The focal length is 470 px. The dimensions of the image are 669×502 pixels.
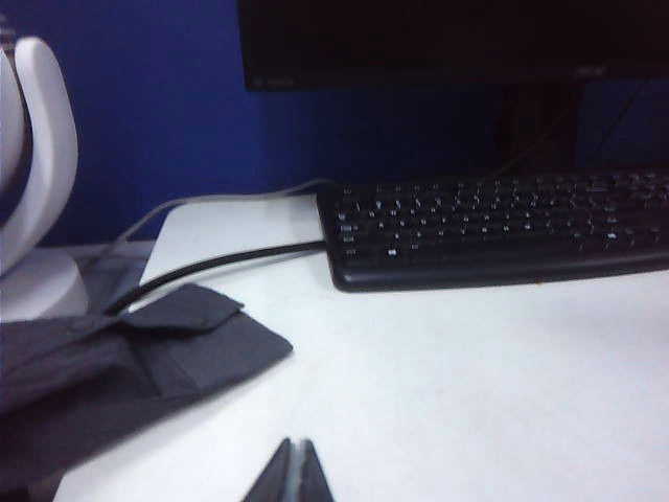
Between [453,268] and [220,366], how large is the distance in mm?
187

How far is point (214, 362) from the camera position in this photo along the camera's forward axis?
0.28 m

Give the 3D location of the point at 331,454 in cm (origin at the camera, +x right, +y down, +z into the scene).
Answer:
(-0.6, 9.7, 22.9)

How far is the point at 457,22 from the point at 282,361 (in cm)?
30.8

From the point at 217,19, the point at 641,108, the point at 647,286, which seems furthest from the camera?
the point at 641,108

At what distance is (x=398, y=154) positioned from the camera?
0.58m

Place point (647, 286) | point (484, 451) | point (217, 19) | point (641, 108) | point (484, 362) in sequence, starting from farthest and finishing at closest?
1. point (641, 108)
2. point (217, 19)
3. point (647, 286)
4. point (484, 362)
5. point (484, 451)

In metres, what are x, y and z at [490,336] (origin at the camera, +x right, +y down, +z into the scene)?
(0.097, 0.055, 0.312)

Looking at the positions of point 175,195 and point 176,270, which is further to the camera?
point 175,195

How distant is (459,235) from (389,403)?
18.0cm

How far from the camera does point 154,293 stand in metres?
0.36

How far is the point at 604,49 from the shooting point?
1.395 feet

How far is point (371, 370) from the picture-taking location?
28.2 centimetres

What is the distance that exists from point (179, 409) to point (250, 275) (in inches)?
5.86

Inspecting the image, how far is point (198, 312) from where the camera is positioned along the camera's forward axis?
32.3cm

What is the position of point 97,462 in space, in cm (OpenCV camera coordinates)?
(-11.6, 10.0, 22.6)

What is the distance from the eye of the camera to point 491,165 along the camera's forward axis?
606mm

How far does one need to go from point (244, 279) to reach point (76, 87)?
0.989 ft

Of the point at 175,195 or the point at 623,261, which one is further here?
the point at 175,195

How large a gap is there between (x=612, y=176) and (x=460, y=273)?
0.817 ft

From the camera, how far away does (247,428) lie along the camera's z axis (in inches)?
9.61

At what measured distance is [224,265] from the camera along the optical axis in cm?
39.1
